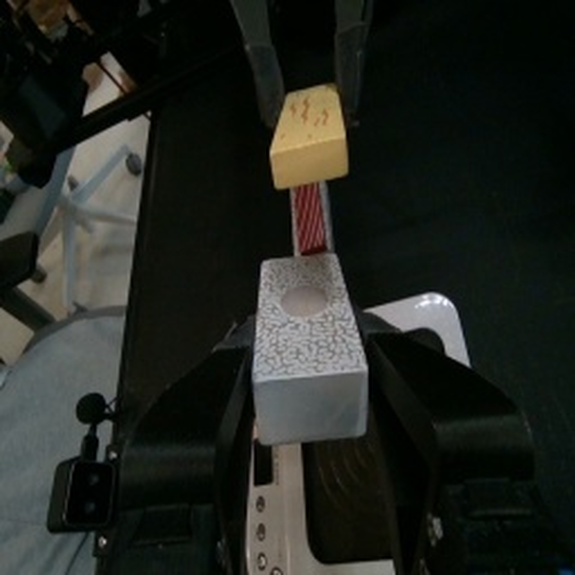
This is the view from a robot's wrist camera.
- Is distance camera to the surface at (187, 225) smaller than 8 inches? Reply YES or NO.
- NO
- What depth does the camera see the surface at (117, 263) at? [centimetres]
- 131.7 centimetres
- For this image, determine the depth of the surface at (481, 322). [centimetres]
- 28.6 centimetres
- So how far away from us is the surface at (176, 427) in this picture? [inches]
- 3.0 inches
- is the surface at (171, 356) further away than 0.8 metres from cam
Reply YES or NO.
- NO
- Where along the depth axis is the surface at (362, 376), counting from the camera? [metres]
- 0.097 metres
